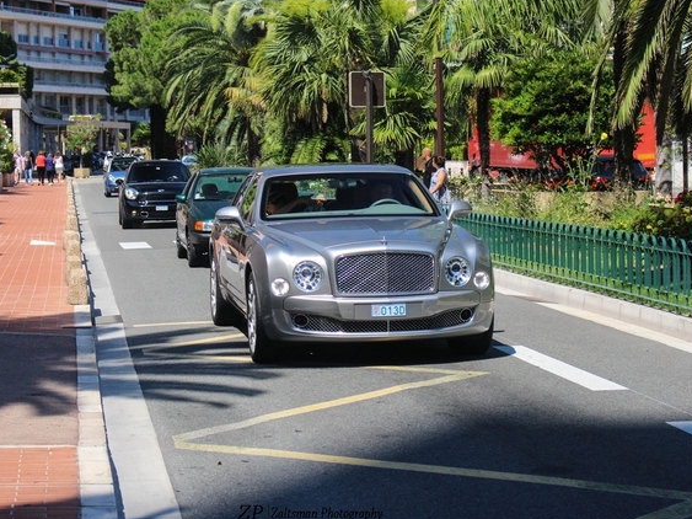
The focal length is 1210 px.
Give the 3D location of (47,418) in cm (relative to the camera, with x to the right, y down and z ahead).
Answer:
(-194, 103, 785)

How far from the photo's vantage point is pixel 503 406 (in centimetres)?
849

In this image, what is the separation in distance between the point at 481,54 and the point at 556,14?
1206cm

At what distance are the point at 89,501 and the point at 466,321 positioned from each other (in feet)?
15.8

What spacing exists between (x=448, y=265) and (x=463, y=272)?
0.56 ft

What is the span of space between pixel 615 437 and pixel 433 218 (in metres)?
3.95

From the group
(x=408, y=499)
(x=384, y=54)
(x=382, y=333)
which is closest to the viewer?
(x=408, y=499)

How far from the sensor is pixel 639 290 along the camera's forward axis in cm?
1341

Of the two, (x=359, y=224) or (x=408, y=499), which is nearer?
(x=408, y=499)

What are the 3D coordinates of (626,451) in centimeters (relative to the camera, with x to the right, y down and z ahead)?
(165, 113, 711)

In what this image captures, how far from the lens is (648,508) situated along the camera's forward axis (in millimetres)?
5915

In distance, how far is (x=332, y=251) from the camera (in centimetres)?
971

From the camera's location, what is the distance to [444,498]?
20.2 ft

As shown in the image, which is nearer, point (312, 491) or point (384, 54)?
point (312, 491)

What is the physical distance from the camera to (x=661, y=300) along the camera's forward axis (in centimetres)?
1283

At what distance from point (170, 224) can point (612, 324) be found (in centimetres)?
2003

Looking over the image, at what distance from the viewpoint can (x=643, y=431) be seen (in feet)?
25.1

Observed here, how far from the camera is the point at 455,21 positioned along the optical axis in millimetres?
17883

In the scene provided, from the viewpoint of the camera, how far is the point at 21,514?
5.57 metres

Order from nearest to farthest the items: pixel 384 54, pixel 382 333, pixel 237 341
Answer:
pixel 382 333 < pixel 237 341 < pixel 384 54

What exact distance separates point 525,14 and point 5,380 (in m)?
11.5

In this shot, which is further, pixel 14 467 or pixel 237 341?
pixel 237 341

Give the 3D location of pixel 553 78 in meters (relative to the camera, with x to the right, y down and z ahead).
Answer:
(5.08, -4.44, 29.53)
